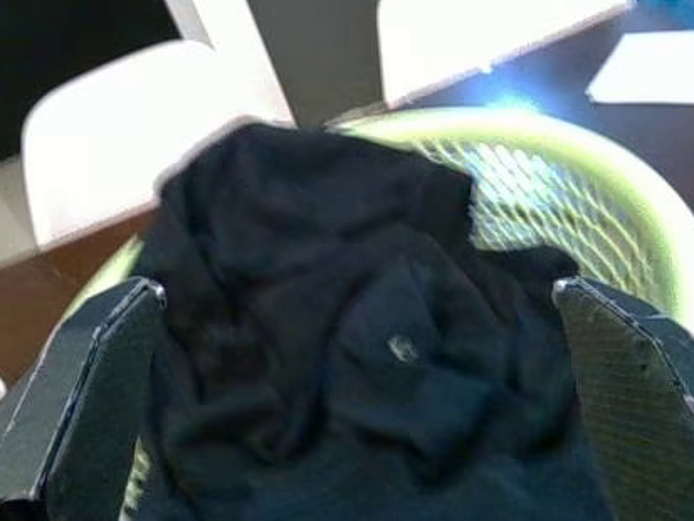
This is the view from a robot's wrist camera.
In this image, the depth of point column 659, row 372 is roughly 3.4 inches.
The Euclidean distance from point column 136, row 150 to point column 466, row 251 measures 20.7 inches.
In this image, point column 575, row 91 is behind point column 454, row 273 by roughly 8.9 inches.
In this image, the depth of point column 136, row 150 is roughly 30.3 inches.
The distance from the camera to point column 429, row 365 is 11.8 inches.
